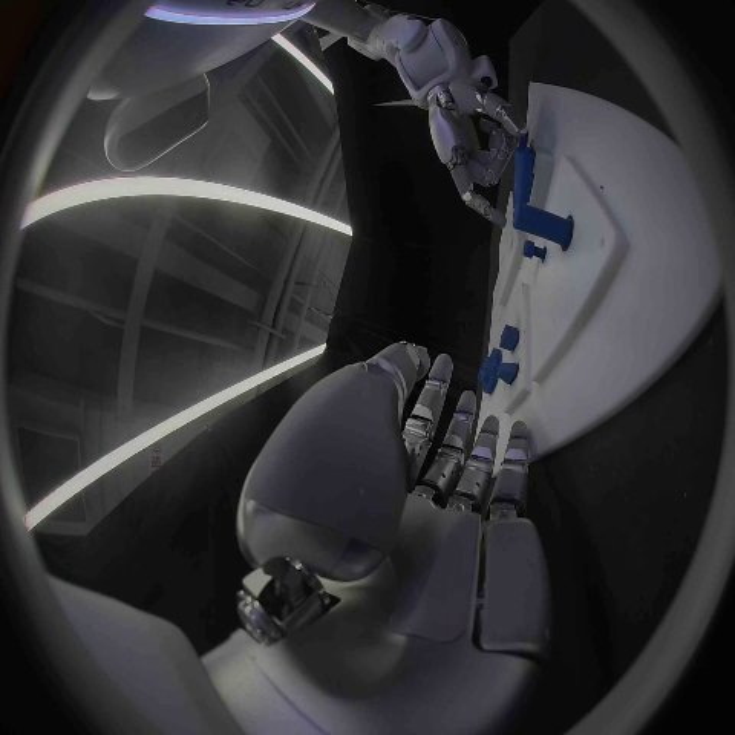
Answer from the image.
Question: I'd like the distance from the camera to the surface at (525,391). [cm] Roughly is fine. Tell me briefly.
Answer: The surface at (525,391) has a depth from the camera of 14 cm.

